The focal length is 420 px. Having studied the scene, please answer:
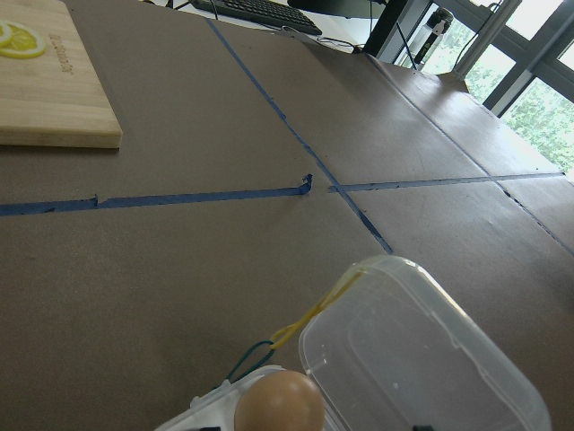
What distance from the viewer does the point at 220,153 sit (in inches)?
16.69

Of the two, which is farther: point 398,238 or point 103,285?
point 398,238

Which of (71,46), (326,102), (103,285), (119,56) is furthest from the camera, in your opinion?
(326,102)

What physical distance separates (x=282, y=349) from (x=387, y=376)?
3.47 inches

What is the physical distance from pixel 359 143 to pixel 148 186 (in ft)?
1.120

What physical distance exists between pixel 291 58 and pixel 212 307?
21.60 inches

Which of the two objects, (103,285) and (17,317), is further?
(103,285)

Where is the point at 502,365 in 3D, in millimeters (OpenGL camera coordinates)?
(82, -56, -159)

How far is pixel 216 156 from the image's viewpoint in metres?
0.419

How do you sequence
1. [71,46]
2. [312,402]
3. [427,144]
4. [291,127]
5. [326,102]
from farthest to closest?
[427,144], [326,102], [291,127], [71,46], [312,402]

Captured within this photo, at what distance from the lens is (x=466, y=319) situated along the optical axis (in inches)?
6.51

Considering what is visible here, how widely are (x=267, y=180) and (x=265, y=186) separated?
1.1 centimetres

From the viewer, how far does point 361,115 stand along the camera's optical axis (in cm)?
67.9

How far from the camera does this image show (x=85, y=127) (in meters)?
0.338

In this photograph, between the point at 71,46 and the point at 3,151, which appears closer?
the point at 3,151

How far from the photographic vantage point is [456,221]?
557 millimetres

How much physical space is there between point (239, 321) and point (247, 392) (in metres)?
0.086

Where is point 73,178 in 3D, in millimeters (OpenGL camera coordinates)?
(-162, 30, -316)

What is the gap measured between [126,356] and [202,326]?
5.2cm

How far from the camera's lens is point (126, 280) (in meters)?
0.275

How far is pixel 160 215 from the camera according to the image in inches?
12.94

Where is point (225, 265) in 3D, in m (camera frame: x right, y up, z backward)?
(-0.048, -0.037, -0.322)

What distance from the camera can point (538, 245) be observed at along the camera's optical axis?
62.4 cm
